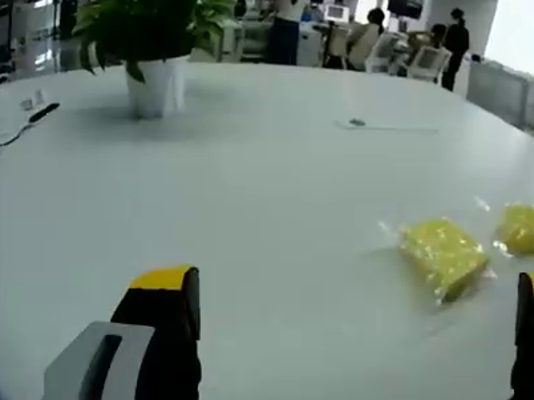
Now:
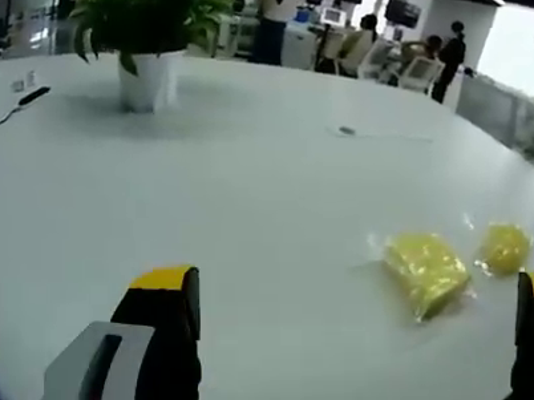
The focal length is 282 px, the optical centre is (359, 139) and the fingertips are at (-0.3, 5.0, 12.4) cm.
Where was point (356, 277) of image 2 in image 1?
[369, 264]
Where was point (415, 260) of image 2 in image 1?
[431, 244]
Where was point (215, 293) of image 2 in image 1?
[221, 290]
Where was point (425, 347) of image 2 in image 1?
[443, 334]
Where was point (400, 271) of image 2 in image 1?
[416, 255]
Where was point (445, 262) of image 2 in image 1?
[462, 245]
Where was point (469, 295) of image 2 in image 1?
[489, 277]
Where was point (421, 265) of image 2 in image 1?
[438, 248]
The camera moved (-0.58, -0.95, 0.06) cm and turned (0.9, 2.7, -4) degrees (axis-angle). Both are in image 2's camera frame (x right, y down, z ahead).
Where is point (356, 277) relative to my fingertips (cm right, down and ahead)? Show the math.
Same point in image 1: (369, 264)
Lens distortion: too large to triangulate
Depth: about 28.9 cm
Right of the camera: about -0.3 cm
Down from the camera: about 15.4 cm
Offset = (right, down, depth) - fingertips = (-0.3, 15.4, 28.9) - (-0.3, 5.0, 12.4) = (0.0, 10.4, 16.5) cm
Would the fingertips close on that exact spot? no
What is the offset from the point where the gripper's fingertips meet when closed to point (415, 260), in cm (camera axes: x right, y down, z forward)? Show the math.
Same point in image 1: (431, 244)
Lens distortion: too large to triangulate
Depth: about 28.8 cm
Right of the camera: about 6.2 cm
Down from the camera: about 13.4 cm
Offset = (right, down, depth) - fingertips = (6.2, 13.4, 28.8) - (-0.3, 5.0, 12.4) = (6.5, 8.4, 16.4) cm
Would the fingertips close on that exact spot? no
